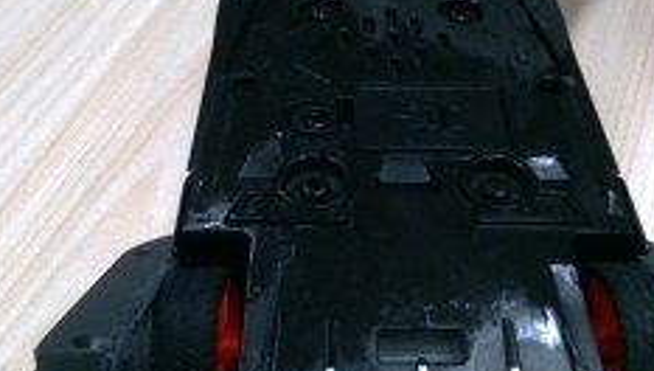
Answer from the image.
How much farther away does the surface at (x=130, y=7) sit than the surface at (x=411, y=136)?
10.0 cm
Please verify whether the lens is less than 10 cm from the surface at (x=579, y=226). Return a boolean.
true
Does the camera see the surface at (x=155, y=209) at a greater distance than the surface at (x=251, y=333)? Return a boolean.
true
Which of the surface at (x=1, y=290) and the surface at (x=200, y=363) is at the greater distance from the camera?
the surface at (x=1, y=290)
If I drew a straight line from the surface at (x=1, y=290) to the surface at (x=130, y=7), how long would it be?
9.3 cm
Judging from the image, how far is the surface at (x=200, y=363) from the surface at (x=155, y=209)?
7.7 cm
